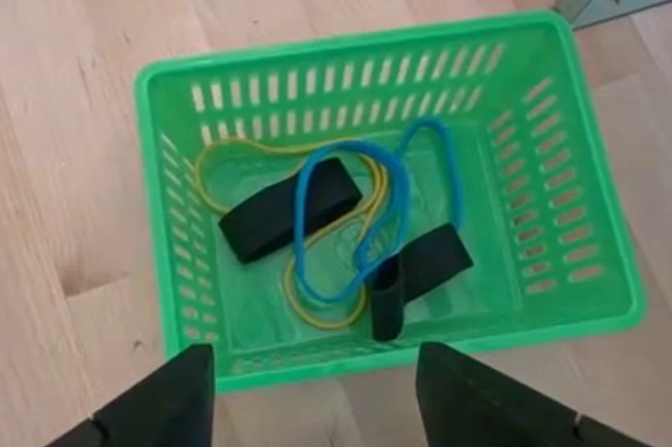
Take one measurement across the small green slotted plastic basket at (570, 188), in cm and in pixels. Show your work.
Actual size ≈ 15.4 cm
Edges: (152, 232), (611, 169)
Size in pixels = √((611 − 152)² + (232 − 169)²) = 463 px
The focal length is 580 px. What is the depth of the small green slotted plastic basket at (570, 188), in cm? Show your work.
Distance from the camera = focal length × actual size / size in pixels = 580 × 15.4 / 463 = 19.3 cm
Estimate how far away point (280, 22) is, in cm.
26.5
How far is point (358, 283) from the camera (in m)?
0.232
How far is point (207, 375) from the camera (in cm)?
9.2
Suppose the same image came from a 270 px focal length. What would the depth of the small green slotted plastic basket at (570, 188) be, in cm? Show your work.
Distance from the camera = focal length × actual size / size in pixels = 270 × 15.4 / 463 = 9.0 cm
